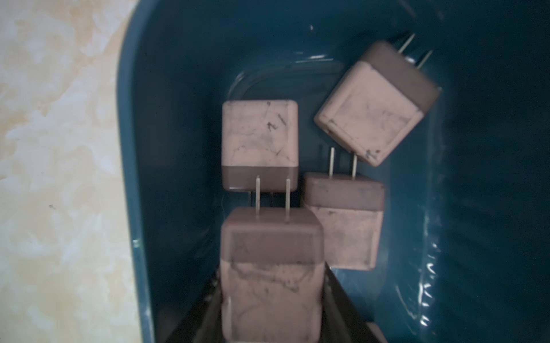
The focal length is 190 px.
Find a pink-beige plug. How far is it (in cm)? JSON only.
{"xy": [344, 199], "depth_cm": 9.7}
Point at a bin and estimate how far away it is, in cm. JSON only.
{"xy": [457, 283], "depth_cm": 12.2}
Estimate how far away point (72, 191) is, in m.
0.140
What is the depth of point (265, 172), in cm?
9.6
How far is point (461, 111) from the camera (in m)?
0.105
